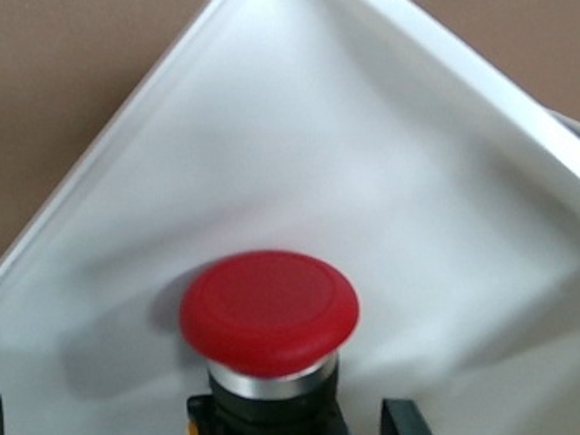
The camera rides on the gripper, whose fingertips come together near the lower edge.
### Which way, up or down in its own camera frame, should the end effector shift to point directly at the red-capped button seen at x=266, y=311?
Up.

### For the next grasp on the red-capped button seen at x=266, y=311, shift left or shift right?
Right.

